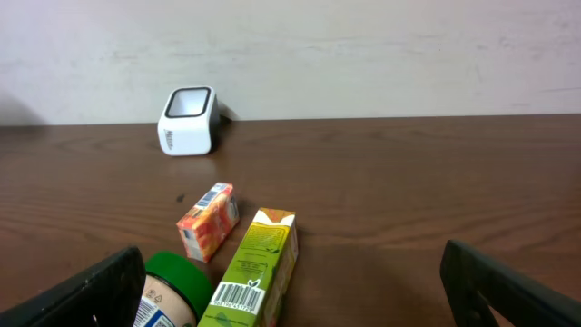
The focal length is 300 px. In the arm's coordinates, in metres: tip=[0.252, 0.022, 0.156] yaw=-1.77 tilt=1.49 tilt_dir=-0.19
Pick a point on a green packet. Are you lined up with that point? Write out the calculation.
Green packet: at (251, 291)
Where the gripper would land if lowered vertically: below the picture
Offset right in the picture ≈ -0.035 m
Offset up in the picture ≈ 0.071 m
Picture right, in the arm's axes = (cos(yaw), sin(yaw)) = (cos(-1.77), sin(-1.77)) = (-0.198, -0.980)
Picture up, in the arm's axes = (-sin(yaw), cos(yaw)) = (0.980, -0.198)
Move = offset right × picture right + offset up × picture up = -0.035 × (-0.198, -0.980) + 0.071 × (0.980, -0.198) = (0.077, 0.020) m
New position = tip + move = (0.252, 0.022) + (0.077, 0.020) = (0.329, 0.042) m
Distance to move = √(0.077² + 0.020²) = 0.080 m
Lined up (within 0.02 m)? 0.080 ≥ 0.02, so no
